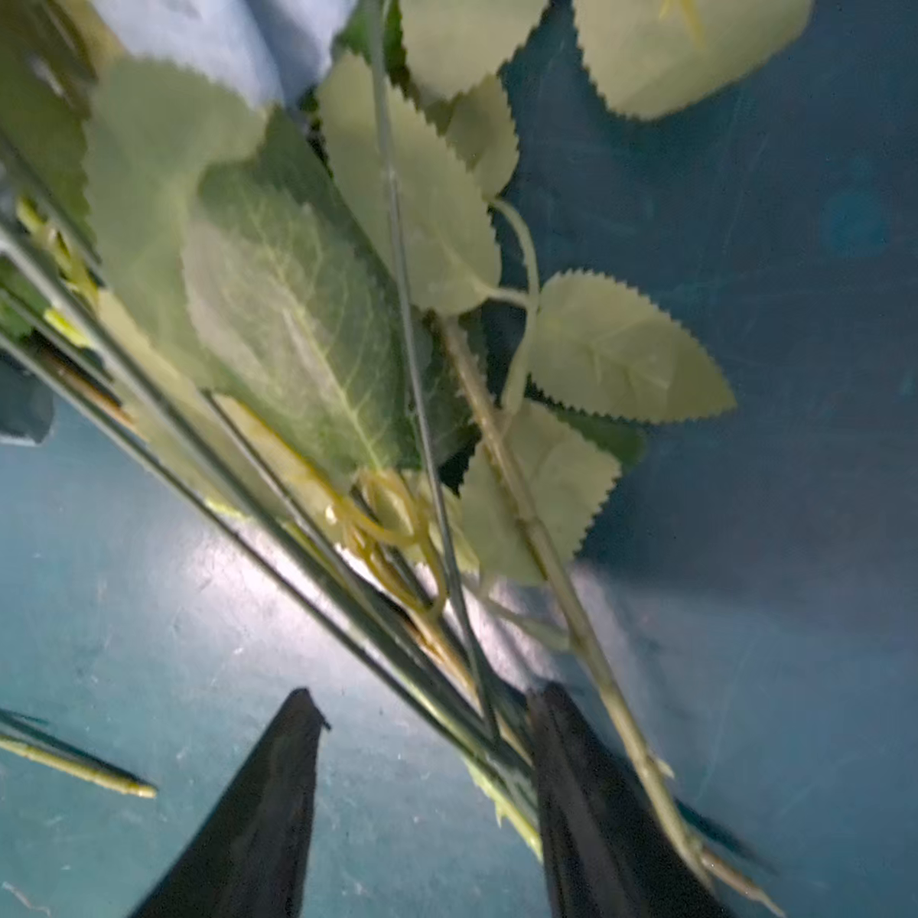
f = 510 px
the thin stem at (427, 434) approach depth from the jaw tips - 2.3 cm.
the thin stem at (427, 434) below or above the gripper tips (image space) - Above.
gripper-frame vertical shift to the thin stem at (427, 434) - 4.5 cm up.
